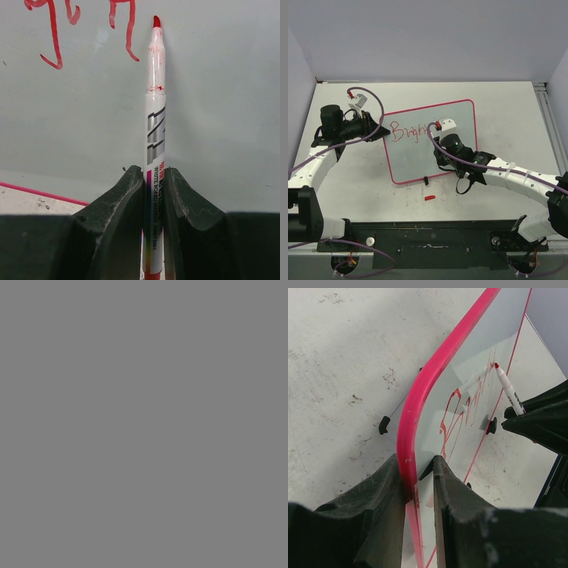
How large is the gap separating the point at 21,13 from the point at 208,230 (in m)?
0.135

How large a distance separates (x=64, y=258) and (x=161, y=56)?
0.098m

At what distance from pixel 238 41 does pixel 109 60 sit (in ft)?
0.209

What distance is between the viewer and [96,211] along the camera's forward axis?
3.14 inches

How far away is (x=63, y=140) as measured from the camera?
0.620 ft

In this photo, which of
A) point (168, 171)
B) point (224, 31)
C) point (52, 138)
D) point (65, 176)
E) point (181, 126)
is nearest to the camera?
point (224, 31)

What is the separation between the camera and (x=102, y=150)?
185mm

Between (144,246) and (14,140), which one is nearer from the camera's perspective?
(144,246)

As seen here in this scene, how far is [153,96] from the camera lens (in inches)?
4.33

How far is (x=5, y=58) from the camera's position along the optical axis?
150 mm

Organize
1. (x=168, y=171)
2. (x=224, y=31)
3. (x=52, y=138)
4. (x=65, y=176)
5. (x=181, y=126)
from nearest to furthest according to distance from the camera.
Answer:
1. (x=224, y=31)
2. (x=168, y=171)
3. (x=181, y=126)
4. (x=52, y=138)
5. (x=65, y=176)

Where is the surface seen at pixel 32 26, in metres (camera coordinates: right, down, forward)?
(-0.054, -0.057, 0.131)

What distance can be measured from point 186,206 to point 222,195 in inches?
4.40

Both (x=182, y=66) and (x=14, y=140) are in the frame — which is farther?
(x=14, y=140)

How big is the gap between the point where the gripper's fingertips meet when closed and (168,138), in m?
0.024

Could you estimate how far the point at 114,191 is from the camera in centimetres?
10.0

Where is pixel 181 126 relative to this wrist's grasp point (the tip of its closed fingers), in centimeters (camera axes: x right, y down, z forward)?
(1.7, -2.6, 0.0)

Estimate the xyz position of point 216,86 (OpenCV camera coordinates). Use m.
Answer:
(0.039, -0.027, 0.125)

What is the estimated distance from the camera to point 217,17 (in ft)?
0.340

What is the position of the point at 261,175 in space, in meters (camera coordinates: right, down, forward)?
(0.079, 0.023, 0.159)

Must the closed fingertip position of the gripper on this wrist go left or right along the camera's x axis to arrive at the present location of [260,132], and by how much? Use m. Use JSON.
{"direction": "right", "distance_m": 0.059}

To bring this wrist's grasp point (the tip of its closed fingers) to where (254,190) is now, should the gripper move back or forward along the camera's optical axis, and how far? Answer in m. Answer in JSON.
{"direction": "forward", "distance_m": 0.021}

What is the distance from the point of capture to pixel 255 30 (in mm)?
103

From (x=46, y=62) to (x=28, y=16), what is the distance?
0.025 metres

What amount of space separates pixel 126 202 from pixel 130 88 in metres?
0.073

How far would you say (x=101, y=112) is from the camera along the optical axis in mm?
160

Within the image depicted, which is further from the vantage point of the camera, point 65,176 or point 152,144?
point 65,176
